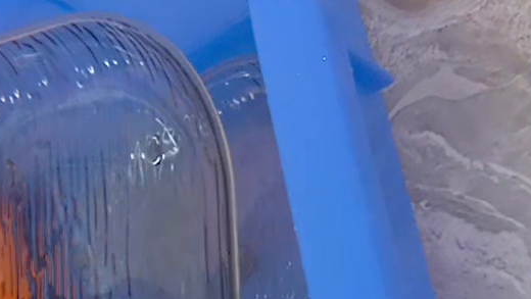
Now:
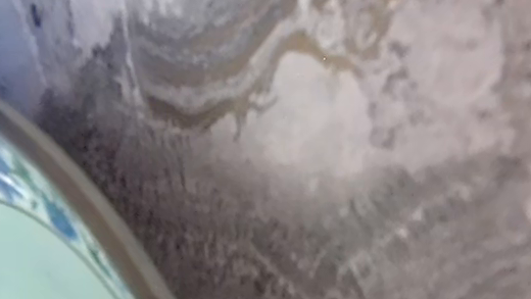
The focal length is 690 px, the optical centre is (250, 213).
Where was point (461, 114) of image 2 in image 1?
out of view
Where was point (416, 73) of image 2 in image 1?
out of view
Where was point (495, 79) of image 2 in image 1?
out of view
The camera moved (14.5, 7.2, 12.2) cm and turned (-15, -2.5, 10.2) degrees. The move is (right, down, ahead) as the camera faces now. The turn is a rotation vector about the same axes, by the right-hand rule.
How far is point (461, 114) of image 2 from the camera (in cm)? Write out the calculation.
Match in image 1: out of view, so can't triangulate
Depth ≈ 7.4 cm
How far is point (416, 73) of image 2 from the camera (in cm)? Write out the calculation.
Match in image 1: out of view, so can't triangulate
Depth ≈ 7.6 cm
